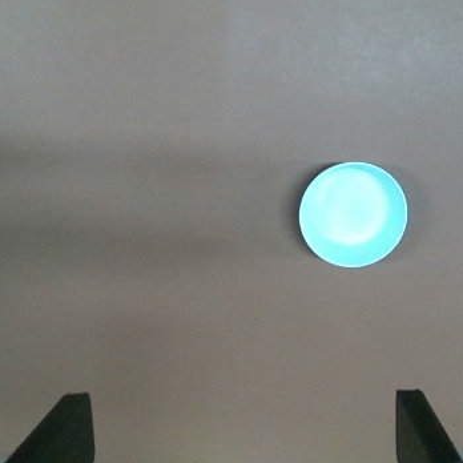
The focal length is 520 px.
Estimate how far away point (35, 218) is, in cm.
61.3
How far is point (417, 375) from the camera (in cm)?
65.0
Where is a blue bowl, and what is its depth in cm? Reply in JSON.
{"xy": [353, 209], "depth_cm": 60.1}
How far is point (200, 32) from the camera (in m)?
0.562
